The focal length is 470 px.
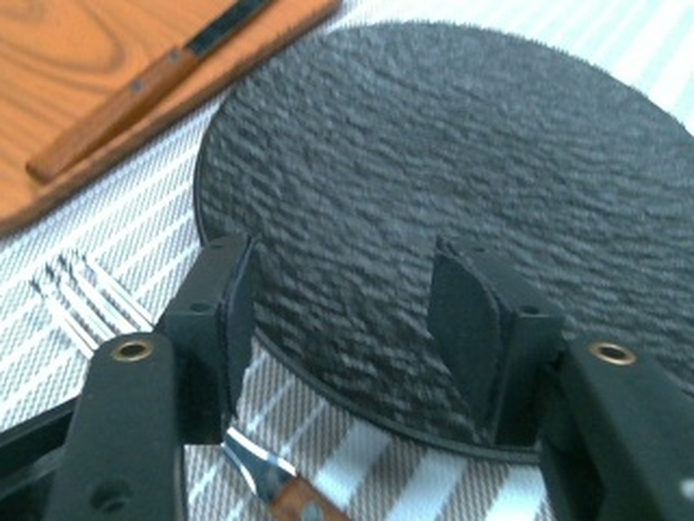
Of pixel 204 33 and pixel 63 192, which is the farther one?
pixel 204 33

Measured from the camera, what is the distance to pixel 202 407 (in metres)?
0.076

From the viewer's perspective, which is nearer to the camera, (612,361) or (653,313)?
(612,361)

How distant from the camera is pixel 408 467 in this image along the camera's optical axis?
147 millimetres

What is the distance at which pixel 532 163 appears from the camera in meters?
0.212

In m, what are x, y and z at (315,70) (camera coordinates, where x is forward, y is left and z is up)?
(0.218, 0.015, 0.088)

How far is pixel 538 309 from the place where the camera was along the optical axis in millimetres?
77

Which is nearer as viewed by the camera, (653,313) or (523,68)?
(653,313)

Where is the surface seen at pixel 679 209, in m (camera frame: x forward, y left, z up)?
(0.198, -0.131, 0.020)

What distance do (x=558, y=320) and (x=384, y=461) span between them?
0.091 m

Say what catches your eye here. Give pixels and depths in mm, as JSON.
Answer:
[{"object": "fork", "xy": [79, 294], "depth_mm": 163}]

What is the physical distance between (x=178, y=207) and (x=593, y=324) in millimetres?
161

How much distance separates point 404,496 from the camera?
142mm

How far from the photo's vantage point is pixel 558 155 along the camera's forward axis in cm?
21.6

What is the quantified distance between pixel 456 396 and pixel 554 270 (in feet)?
0.232

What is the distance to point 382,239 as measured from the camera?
18.0 centimetres

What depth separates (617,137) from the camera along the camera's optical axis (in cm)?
21.8

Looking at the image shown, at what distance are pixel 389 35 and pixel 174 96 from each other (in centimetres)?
10.9
